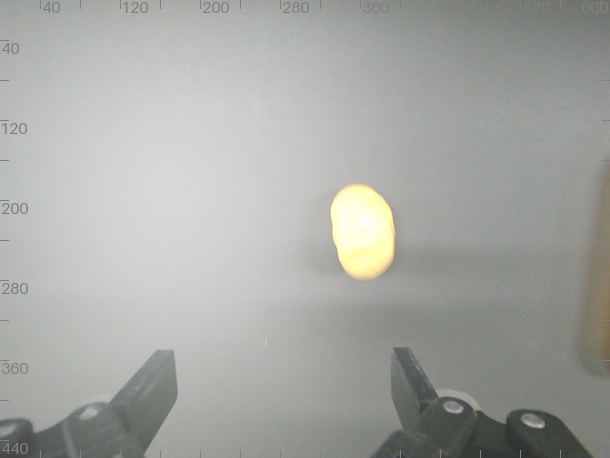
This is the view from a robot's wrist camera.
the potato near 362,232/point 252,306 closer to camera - the potato near 362,232
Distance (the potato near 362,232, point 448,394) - 0.239 m
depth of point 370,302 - 0.423 m
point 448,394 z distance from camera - 0.436 m
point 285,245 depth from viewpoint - 0.417 m
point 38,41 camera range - 0.390 m
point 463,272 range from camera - 0.412 m
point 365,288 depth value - 0.421 m
